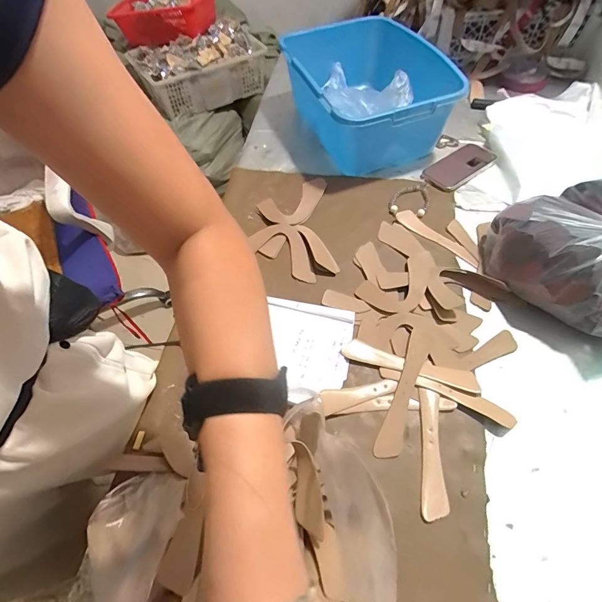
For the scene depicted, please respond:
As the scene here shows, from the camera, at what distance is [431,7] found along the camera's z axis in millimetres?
881

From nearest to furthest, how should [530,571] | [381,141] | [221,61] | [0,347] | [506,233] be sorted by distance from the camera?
1. [0,347]
2. [530,571]
3. [506,233]
4. [381,141]
5. [221,61]

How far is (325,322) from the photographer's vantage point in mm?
571

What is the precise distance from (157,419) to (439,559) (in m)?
0.394

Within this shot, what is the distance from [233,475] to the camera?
20.9cm

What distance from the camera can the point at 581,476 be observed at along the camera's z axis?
46.4cm

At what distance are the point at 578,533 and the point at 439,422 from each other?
187 mm

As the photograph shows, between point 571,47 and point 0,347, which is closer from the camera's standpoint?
point 0,347

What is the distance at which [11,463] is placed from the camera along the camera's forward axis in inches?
11.75

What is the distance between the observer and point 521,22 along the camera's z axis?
832 mm

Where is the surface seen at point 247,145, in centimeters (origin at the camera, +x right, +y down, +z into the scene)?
(-12.4, -36.0, 84.8)

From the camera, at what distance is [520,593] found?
0.405 m

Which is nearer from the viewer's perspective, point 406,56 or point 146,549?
point 146,549

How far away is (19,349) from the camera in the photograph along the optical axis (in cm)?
29.0

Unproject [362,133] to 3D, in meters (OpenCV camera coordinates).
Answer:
(0.120, -0.326, 0.712)

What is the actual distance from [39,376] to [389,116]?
63.5cm

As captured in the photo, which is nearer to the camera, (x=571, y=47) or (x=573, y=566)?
(x=573, y=566)

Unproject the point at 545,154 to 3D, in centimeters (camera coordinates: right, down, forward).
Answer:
(55.2, -33.0, 82.5)

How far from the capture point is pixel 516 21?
0.826 meters

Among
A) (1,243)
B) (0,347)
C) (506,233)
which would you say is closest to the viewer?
(0,347)

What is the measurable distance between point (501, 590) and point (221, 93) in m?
1.713

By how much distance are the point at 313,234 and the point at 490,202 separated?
0.353 meters

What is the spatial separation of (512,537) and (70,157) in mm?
566
